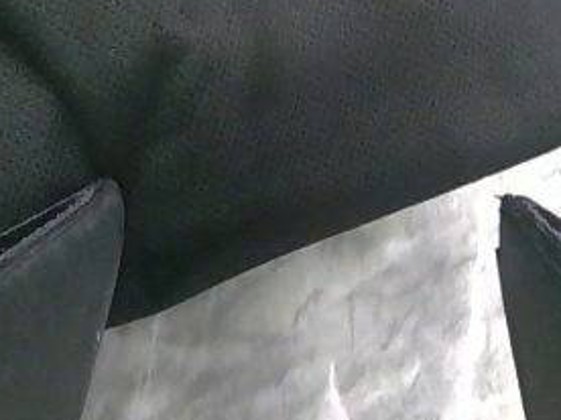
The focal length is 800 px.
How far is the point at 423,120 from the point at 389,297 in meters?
0.042

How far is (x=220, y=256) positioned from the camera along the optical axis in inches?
6.46

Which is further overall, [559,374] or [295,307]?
[295,307]

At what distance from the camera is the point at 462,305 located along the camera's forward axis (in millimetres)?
195

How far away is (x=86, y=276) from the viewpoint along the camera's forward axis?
0.444ft

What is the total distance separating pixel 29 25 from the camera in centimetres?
14.2

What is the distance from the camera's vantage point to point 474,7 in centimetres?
17.7

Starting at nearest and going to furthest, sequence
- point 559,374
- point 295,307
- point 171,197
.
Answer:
point 559,374, point 171,197, point 295,307

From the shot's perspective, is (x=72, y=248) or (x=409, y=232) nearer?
(x=72, y=248)

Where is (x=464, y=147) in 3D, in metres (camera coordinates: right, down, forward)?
(0.042, -0.015, 0.180)

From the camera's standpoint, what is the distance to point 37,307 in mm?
115

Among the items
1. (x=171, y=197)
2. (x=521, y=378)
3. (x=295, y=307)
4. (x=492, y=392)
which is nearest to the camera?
(x=521, y=378)

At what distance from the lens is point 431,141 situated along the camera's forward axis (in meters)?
0.177

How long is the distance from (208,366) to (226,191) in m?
0.037

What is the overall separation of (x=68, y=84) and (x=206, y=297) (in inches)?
2.04

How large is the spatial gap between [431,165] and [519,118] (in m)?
0.027

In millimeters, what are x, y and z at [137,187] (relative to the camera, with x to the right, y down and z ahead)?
(-27, -5, 154)

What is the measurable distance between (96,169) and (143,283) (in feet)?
0.079

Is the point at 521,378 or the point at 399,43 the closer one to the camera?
the point at 521,378

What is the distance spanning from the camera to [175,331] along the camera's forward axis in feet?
0.546

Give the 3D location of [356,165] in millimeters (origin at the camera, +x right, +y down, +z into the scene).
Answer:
(16, -10, 171)

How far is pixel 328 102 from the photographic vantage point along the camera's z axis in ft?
0.543

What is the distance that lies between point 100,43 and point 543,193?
11.8 centimetres
